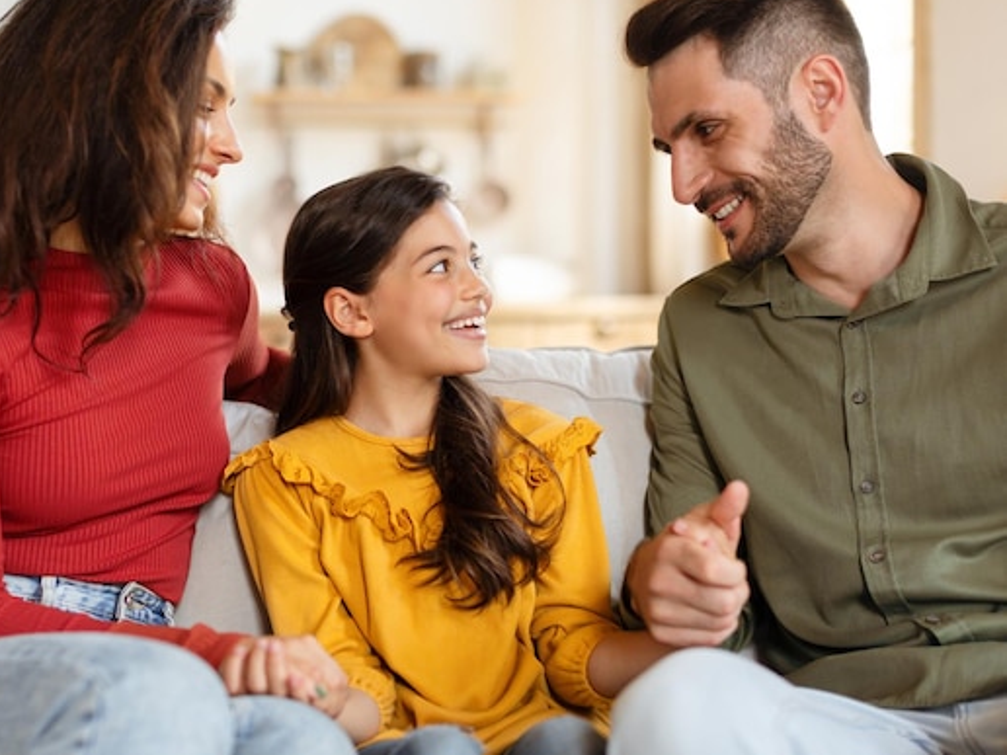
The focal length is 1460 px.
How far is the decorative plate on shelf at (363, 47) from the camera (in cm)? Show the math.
Endpoints: (307, 53), (401, 53)
Actual span ≈ 34.8 cm
Span in the image = 401 − 307 = 94 px
Depth = focal length × actual span / span in the image = 1460 × 34.8 / 94 = 540.5 cm
